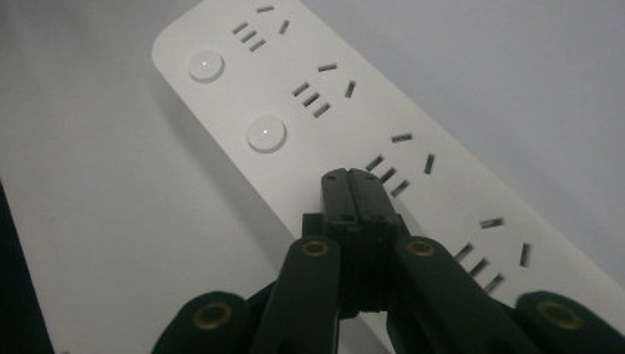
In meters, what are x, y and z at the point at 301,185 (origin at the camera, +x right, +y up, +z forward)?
(-0.004, -0.003, 0.117)

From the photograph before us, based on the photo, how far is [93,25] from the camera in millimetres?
188

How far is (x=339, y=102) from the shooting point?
0.411 ft

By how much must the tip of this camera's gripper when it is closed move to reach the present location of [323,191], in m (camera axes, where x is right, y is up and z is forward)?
(-0.006, 0.005, -0.023)

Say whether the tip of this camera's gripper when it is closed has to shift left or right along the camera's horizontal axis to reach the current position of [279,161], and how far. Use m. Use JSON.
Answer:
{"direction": "left", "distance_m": 0.021}

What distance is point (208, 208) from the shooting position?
0.149 m

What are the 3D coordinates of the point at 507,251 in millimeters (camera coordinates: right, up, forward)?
(64, -24, 103)

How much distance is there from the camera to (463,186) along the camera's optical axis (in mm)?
111

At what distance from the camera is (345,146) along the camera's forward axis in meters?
0.119

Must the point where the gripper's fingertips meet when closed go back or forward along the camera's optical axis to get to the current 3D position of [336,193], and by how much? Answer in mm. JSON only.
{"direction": "back", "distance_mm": 26}

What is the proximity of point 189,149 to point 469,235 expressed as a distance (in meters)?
0.129

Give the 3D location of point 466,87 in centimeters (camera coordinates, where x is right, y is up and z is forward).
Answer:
(7.7, 4.5, 15.8)

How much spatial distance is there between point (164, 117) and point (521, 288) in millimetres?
170

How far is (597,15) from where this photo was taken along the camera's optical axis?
164mm

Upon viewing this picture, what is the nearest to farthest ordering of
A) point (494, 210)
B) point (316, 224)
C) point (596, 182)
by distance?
point (316, 224) → point (494, 210) → point (596, 182)

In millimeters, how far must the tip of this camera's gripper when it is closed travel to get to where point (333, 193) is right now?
26

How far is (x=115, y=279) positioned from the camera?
5.60 inches

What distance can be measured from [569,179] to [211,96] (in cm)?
16.0

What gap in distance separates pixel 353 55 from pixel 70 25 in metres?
0.176

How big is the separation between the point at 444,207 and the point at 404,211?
1.4cm

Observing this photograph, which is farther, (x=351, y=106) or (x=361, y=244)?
(x=351, y=106)

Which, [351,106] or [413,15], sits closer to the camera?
[351,106]

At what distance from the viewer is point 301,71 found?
13.1cm

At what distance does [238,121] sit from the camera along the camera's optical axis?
12.6 cm

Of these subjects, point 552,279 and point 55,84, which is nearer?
point 552,279

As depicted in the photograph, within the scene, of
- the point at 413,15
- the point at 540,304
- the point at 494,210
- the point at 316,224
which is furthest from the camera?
the point at 413,15

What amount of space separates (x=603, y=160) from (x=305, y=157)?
0.135 meters
